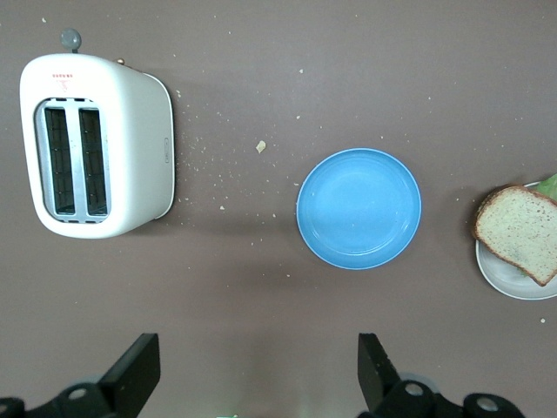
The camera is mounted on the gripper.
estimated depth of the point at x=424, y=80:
52.1 cm
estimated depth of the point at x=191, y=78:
53.5 cm
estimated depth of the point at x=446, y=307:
59.4 cm
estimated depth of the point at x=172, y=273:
60.4 cm
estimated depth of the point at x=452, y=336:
60.4 cm
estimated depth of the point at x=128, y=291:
61.4 cm
